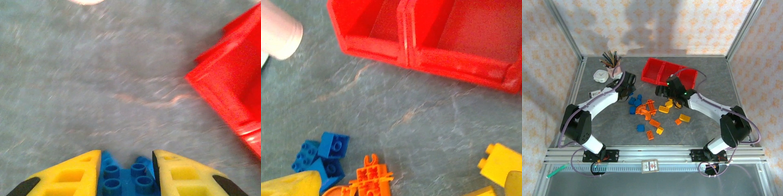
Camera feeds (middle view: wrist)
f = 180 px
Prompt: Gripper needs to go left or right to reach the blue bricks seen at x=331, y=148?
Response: Left.

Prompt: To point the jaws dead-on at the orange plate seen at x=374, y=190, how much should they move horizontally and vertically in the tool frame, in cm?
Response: Left 4.6 cm, down 10.5 cm.

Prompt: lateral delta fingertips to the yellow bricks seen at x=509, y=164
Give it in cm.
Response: Right 8.4 cm.

